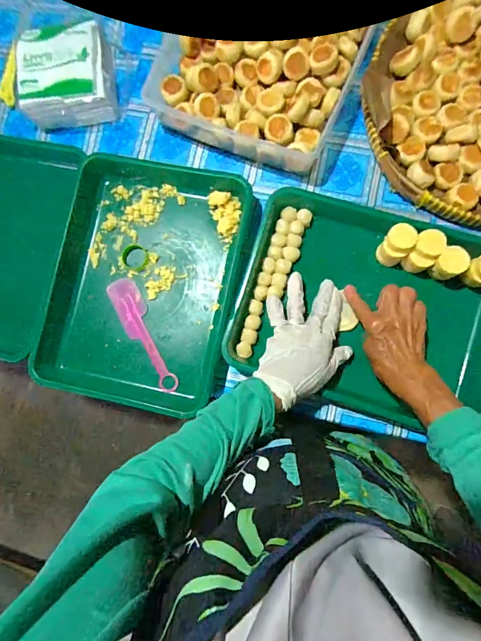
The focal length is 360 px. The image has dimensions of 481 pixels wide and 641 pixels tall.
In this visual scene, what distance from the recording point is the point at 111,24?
0.597 m

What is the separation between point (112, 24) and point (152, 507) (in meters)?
0.732

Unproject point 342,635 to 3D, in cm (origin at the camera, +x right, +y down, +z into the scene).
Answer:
(4.2, 13.0, 14.7)

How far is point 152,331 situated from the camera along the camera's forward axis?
54.7 centimetres

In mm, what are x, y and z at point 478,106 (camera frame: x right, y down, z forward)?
(346, -310, 518)

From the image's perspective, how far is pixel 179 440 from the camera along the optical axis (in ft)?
1.185

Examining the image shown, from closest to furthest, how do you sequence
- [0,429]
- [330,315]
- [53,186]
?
[330,315] → [53,186] → [0,429]

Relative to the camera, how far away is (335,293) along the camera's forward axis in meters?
0.524

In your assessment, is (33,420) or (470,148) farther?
(33,420)

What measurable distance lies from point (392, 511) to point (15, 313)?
2.550ft

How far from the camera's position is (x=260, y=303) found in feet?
1.732

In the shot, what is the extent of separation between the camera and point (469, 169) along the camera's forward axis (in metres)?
0.520

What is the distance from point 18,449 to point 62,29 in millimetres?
1262

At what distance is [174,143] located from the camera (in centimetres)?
57.9

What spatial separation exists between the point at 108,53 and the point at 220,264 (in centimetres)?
41.7

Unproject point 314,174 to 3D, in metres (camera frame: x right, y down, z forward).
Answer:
(0.113, -0.226, 0.550)

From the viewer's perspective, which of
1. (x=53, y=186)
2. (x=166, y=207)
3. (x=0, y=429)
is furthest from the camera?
(x=0, y=429)

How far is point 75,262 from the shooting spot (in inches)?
21.90

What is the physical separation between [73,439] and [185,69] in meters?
1.282

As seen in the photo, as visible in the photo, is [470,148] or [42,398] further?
[42,398]

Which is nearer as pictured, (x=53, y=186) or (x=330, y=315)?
(x=330, y=315)

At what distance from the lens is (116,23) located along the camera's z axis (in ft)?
1.973

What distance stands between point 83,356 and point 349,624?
50.3cm
